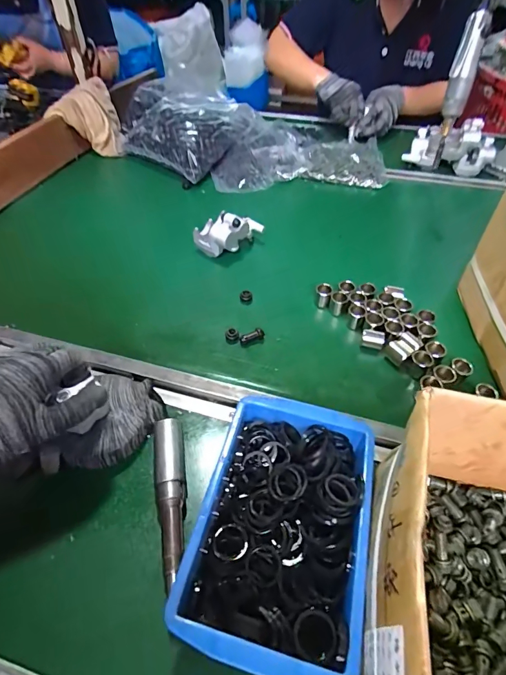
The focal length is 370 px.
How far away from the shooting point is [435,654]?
26.2cm

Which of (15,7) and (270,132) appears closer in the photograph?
(270,132)

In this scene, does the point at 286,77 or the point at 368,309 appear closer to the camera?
the point at 368,309

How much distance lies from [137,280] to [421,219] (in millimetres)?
712

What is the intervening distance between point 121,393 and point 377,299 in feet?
1.182

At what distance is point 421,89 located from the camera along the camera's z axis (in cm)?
97.8

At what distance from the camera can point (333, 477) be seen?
335 millimetres

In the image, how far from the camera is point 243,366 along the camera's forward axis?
0.474 metres

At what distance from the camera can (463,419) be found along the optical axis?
284mm

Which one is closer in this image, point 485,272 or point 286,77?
point 485,272

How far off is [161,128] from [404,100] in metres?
0.619

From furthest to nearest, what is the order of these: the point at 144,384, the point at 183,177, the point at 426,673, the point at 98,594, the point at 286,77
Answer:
the point at 286,77 → the point at 183,177 → the point at 144,384 → the point at 98,594 → the point at 426,673

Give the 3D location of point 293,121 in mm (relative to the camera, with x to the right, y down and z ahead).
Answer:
(112, -599, 1031)

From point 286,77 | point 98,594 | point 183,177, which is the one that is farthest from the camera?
point 286,77

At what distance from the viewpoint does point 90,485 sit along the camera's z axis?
1.243ft

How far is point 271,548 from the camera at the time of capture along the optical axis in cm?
31.7

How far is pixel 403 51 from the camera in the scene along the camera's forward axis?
916mm

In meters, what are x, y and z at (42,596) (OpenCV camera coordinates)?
(-0.180, 0.222, 0.318)

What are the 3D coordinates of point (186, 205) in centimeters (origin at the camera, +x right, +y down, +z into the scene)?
(-14.5, -28.9, 81.3)

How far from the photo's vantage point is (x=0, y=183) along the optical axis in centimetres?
70.1

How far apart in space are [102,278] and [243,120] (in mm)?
531

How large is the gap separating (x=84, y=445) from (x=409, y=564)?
0.309 m

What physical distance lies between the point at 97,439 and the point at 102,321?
2.293 feet
